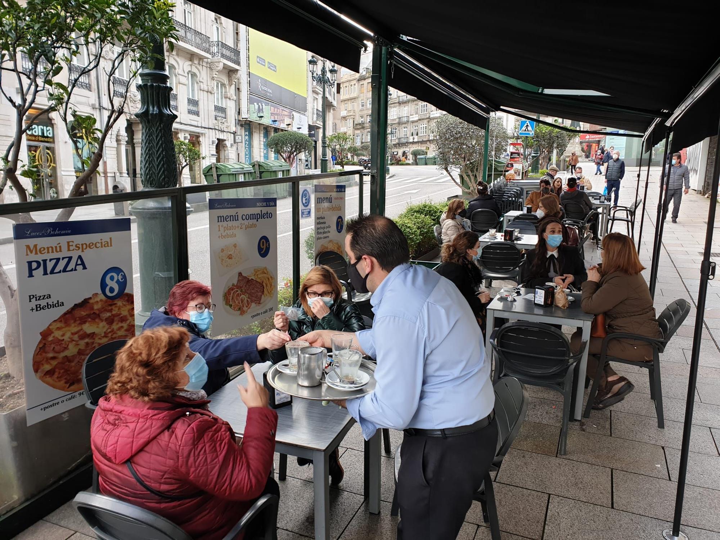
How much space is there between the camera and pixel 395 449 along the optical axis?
355cm

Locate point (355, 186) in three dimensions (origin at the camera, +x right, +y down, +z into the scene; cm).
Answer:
(-5, -94, 597)

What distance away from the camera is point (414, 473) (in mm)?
1910

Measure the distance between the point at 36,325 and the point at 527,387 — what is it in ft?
12.3

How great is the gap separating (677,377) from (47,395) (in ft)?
16.1

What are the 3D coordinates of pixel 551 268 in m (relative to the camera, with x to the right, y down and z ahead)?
(1.85, -0.02, 5.11)

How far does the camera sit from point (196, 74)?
3969 centimetres

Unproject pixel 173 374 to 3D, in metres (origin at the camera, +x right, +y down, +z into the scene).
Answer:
(-0.60, 0.34, 1.70)

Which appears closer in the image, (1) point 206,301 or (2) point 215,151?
(1) point 206,301

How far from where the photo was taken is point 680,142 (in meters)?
5.20

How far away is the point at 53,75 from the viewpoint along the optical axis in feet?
10.8

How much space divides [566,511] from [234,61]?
4923cm

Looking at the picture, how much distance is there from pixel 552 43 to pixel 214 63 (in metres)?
43.0

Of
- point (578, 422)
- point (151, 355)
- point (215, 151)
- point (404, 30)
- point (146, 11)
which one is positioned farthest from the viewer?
point (215, 151)

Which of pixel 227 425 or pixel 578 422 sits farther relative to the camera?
pixel 578 422

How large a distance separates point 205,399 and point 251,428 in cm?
23

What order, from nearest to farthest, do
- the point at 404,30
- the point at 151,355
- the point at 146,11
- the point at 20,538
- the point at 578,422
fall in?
the point at 151,355, the point at 20,538, the point at 146,11, the point at 578,422, the point at 404,30

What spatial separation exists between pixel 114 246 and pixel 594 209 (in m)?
10.5

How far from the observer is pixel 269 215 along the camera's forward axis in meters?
4.25

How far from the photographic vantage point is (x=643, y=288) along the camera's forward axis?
3840mm

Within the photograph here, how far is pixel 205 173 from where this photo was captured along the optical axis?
21.4m

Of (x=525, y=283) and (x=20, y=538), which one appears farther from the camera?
(x=525, y=283)

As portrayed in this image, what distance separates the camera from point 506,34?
3.31 meters
